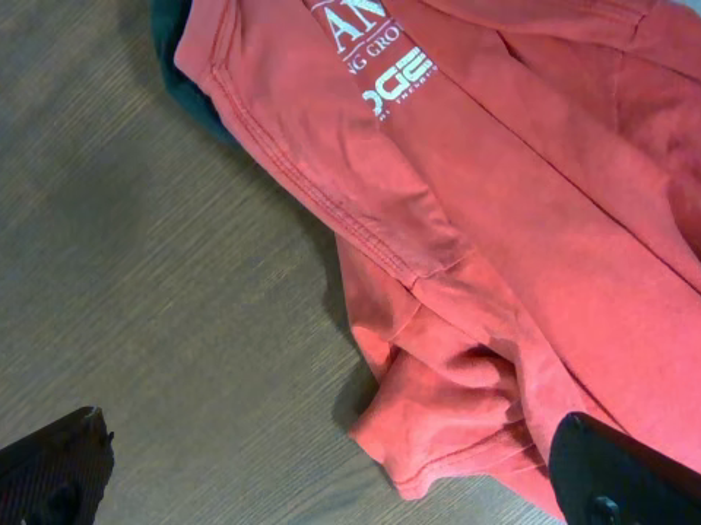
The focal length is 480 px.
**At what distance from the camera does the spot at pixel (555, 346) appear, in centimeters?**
26 centimeters

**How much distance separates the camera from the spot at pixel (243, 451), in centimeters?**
30 centimeters

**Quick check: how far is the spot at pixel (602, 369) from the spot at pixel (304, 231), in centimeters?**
19 centimeters

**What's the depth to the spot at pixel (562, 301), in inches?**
10 inches

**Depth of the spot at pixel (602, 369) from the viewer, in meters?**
0.26 meters

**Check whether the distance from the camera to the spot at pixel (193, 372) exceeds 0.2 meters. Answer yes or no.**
yes

